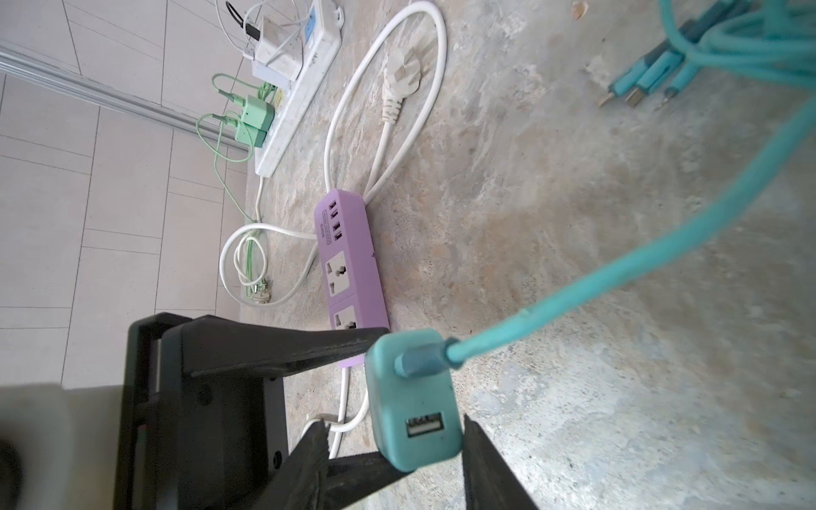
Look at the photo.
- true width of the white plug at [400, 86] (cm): 3.2
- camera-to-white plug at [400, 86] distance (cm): 25.4
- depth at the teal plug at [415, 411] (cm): 9.1
